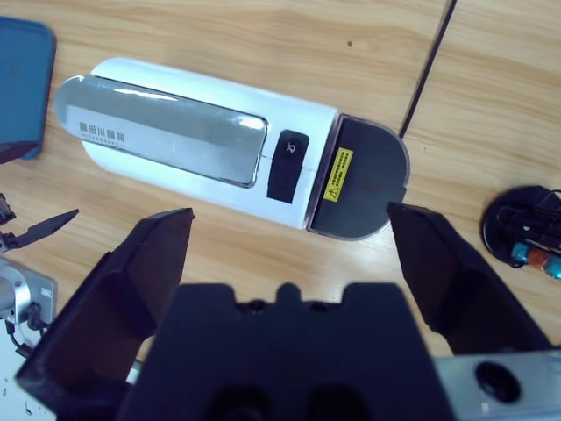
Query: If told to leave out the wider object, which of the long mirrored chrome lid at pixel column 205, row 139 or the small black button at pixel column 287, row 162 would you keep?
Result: the small black button
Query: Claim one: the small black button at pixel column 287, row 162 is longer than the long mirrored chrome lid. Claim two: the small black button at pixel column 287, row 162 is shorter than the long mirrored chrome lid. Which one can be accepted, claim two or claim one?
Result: claim two
